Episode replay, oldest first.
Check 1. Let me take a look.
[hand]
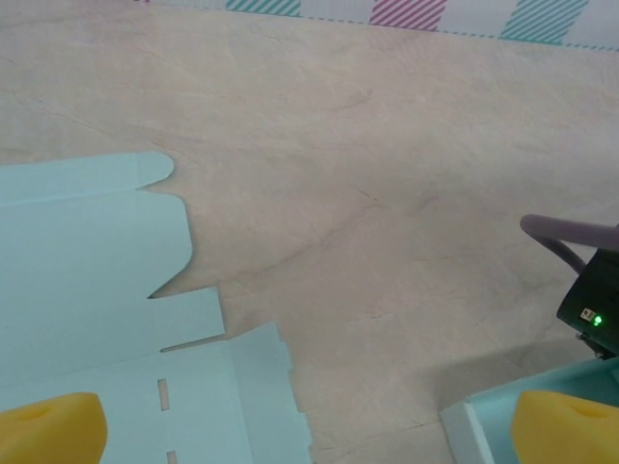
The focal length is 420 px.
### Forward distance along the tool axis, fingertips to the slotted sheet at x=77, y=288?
189 millimeters

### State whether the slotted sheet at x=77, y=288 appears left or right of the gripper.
Left

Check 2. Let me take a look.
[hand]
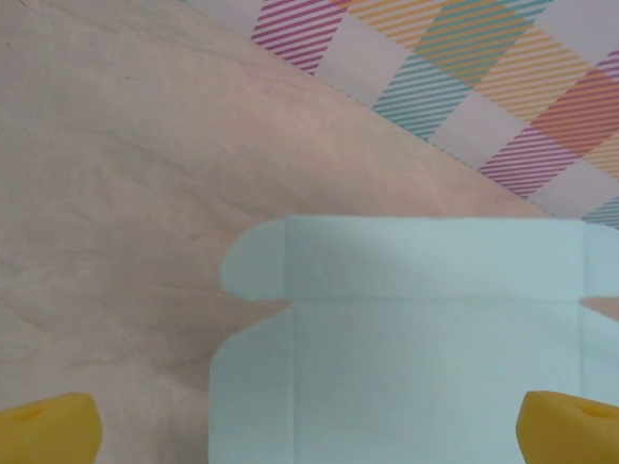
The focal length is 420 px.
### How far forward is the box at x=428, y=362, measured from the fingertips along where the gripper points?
91 millimeters

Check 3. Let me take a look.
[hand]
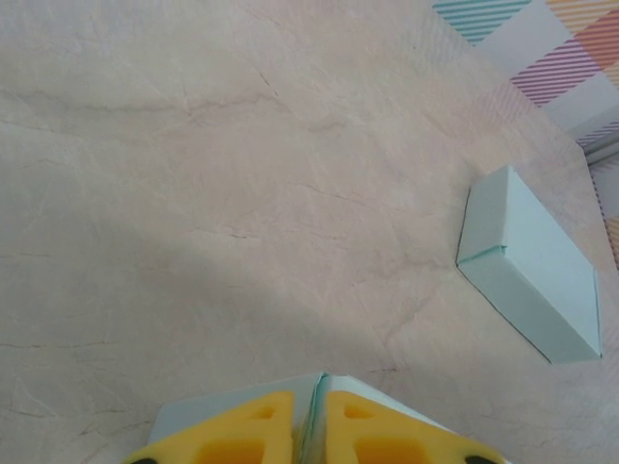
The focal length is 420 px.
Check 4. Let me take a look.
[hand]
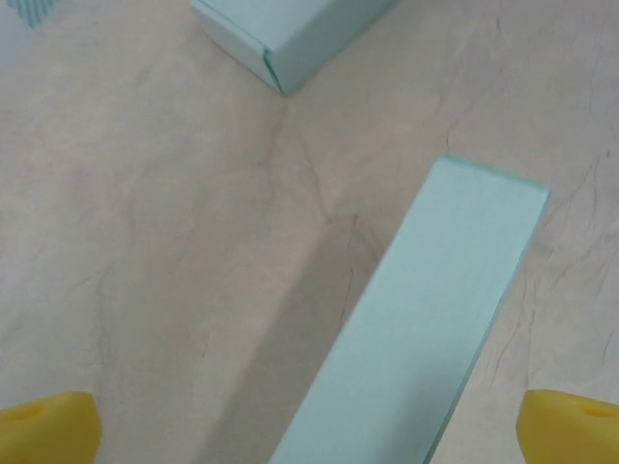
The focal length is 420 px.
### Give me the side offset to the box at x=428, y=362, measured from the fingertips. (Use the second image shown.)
Right by 59 millimeters

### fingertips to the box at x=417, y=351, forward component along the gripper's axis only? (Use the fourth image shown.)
34 millimeters

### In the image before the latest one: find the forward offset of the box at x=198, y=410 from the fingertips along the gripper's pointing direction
43 millimeters

